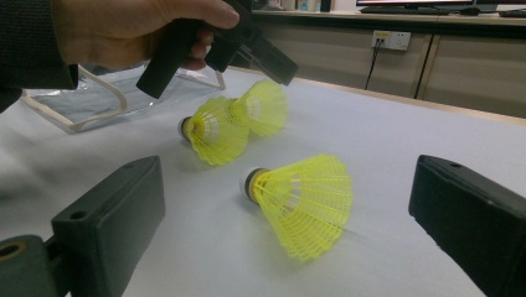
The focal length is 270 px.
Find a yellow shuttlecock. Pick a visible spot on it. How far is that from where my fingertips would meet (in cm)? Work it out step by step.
Where the fingertips would meet: pixel (283, 168), depth ≈ 11.2 cm
Yellow shuttlecock: pixel (300, 192), depth ≈ 21.4 cm
Forward = object depth - fingertip depth = 21.4 - 11.2 = 10.2 cm
Right of the fingertips ≈ 2.2 cm
Down from the fingertips ≈ 2.6 cm
Straight-line distance = √(forward² + right² + down²) = √(10.2² + 2.2² + 2.6²) = 10.8 cm
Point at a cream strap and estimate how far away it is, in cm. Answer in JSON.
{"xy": [76, 126], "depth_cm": 31.8}
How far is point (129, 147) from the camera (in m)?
0.290
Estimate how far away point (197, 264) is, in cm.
16.3
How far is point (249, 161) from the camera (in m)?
0.265
